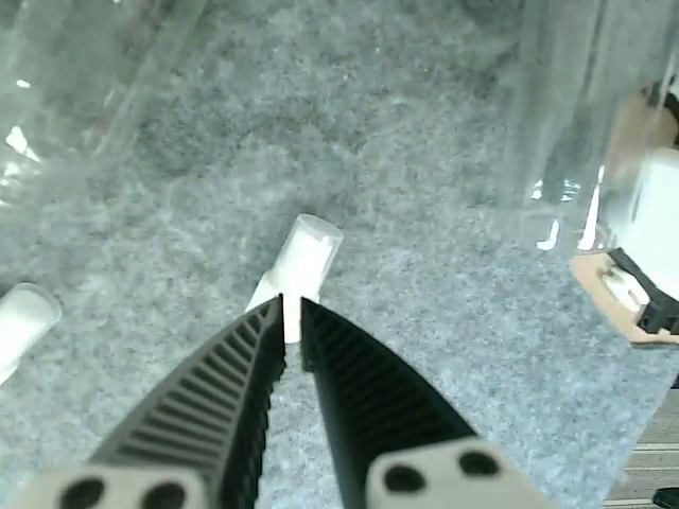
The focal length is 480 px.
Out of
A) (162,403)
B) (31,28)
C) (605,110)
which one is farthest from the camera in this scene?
(605,110)

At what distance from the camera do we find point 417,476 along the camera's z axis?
0.242 feet

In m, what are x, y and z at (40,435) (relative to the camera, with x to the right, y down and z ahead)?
(-0.122, 0.074, 0.197)

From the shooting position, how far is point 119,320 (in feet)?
0.601

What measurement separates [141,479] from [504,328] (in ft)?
0.553

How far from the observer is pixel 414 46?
160 mm

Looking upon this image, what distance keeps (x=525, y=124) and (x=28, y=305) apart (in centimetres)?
19.1

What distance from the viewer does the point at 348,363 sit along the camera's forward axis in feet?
0.350

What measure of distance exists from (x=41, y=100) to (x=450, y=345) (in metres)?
0.176

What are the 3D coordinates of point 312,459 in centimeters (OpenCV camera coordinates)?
(-1.2, 9.4, 22.1)

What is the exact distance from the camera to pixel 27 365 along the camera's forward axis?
18.5 centimetres

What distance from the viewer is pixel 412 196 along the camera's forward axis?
180 mm

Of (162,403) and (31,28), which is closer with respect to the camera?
(162,403)

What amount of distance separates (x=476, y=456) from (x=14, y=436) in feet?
0.655

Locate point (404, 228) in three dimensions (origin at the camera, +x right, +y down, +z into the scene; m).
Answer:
(0.026, -0.011, 0.184)

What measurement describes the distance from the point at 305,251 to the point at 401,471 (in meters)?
0.103

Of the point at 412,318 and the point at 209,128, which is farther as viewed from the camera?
the point at 412,318

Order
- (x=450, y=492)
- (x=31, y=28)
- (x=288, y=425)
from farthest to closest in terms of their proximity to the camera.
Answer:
(x=288, y=425)
(x=31, y=28)
(x=450, y=492)

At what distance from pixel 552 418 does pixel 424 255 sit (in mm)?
111

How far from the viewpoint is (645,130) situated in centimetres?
18.1

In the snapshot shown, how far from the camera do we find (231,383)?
99mm

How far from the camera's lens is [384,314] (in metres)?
0.197

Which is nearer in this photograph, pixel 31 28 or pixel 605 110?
pixel 31 28
